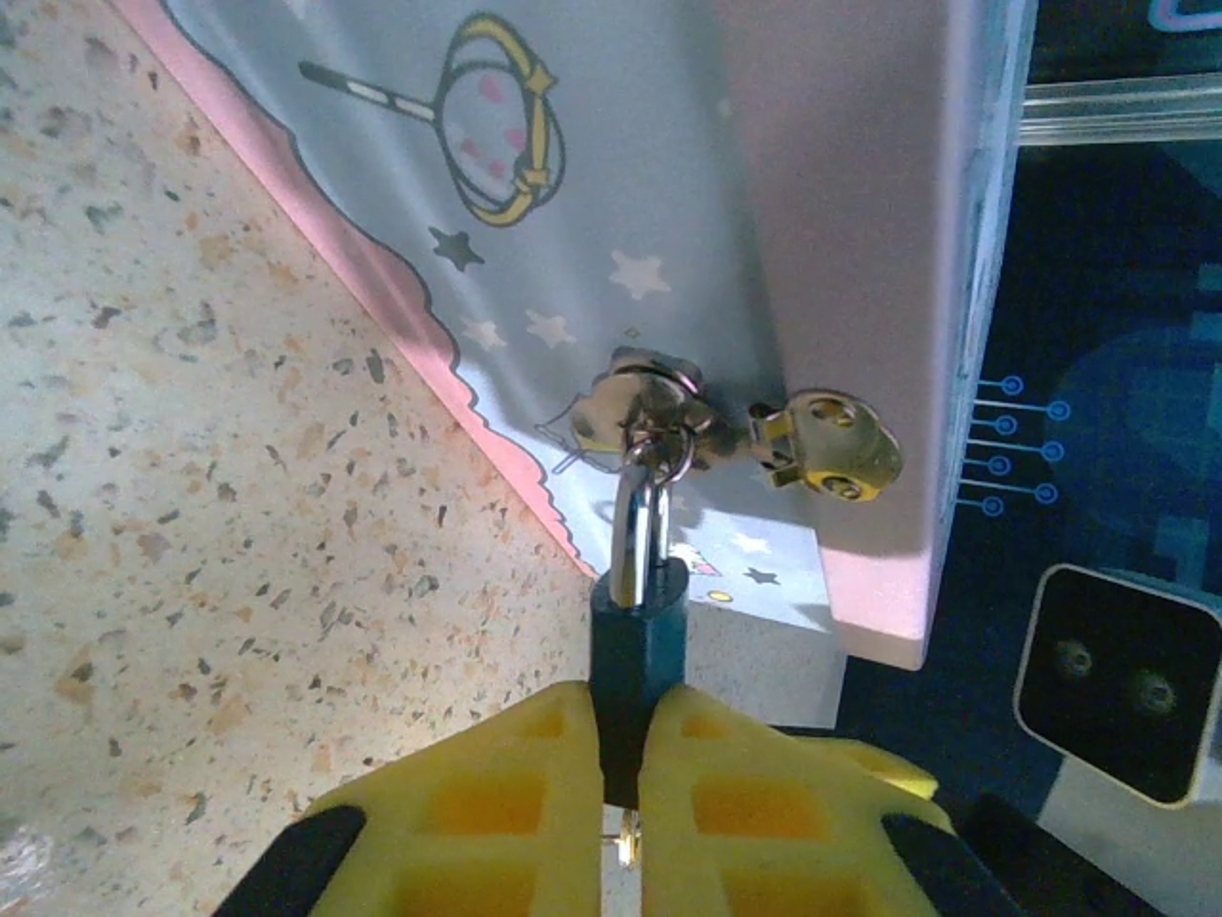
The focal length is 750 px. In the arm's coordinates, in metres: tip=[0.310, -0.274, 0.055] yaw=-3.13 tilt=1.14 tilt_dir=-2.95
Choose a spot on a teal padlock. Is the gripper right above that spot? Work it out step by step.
Teal padlock: pixel (636, 642)
Going straight down, the gripper lands at: (357, 647)
Offset right in the picture ≈ -0.004 m
Offset up in the picture ≈ 0.015 m
Picture right, in the arm's axes = (cos(yaw), sin(yaw)) = (cos(-3.13), sin(-3.13)) = (-1.000, -0.012)
Picture up, in the arm's axes = (-sin(yaw), cos(yaw)) = (0.012, -1.000)
Move = offset right · picture right + offset up · picture up = -0.004 · (-1.000, -0.012) + 0.015 · (0.012, -1.000) = (0.004, -0.015) m
Goal = tip + move = (0.310, -0.274) + (0.004, -0.015) = (0.314, -0.289) m
Distance to move = √(0.004² + (-0.015)²) = 0.016 m
Lined up (within 0.02 m)? 0.016 < 0.02, so yes
